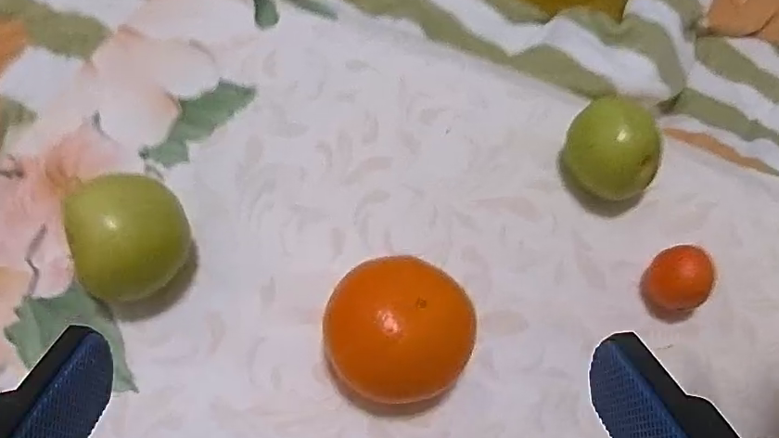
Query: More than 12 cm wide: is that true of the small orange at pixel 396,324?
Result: No.
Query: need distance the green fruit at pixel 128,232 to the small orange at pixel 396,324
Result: Around 108 mm.
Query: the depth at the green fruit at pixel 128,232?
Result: Around 210 mm.
